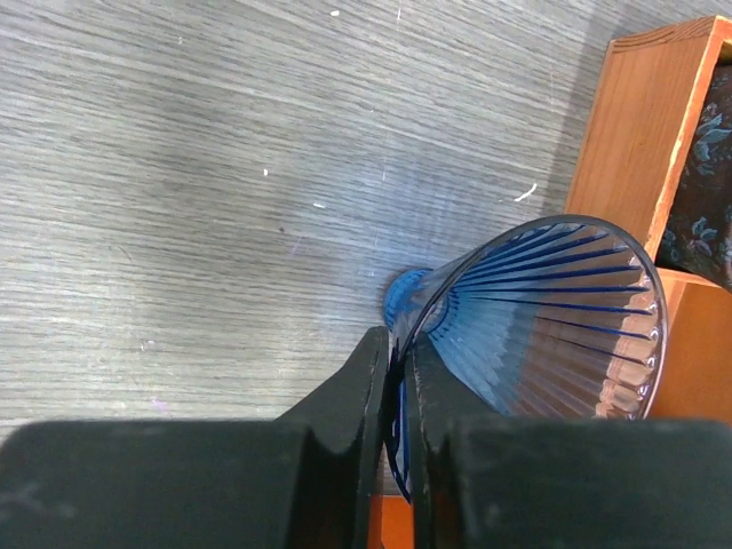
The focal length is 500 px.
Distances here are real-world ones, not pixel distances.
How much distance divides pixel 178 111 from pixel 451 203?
10.2 cm

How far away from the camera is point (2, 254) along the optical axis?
15.6 cm

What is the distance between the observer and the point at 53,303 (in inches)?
6.44

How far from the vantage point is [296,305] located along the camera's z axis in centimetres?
18.8

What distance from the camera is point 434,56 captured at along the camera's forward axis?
0.590 ft

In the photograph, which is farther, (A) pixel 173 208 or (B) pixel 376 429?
(A) pixel 173 208

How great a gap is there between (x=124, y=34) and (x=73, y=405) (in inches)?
4.73

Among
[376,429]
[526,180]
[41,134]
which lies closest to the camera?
[376,429]

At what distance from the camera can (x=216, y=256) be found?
0.175m

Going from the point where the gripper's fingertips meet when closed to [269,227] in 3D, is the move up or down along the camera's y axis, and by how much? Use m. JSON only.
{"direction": "up", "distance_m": 0.037}

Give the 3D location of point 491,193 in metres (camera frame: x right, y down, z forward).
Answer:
(0.052, -0.033, 0.200)

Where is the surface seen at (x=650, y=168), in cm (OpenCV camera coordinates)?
(10.4, -3.9, 17.3)

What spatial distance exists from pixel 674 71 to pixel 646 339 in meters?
0.100

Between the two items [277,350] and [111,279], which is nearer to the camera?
[111,279]

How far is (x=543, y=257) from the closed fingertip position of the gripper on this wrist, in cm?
5.6

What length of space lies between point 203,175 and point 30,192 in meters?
0.049

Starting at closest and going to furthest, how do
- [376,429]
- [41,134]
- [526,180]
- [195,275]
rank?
1. [376,429]
2. [41,134]
3. [195,275]
4. [526,180]

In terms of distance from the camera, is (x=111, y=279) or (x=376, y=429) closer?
(x=376, y=429)

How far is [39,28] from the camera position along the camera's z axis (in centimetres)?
14.6

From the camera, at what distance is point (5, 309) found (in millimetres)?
160

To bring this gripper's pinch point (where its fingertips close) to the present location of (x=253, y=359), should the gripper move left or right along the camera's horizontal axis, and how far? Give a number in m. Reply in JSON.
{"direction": "left", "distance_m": 0.050}

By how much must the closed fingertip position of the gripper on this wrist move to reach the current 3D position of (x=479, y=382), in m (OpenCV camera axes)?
(0.031, 0.018, 0.020)

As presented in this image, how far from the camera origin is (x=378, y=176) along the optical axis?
0.607 ft

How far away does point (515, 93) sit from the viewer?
0.633 ft

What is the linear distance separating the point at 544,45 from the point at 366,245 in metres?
0.107

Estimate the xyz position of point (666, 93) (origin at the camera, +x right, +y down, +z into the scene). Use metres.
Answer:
(0.108, -0.066, 0.170)

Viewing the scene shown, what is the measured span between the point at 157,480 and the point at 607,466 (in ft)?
0.096
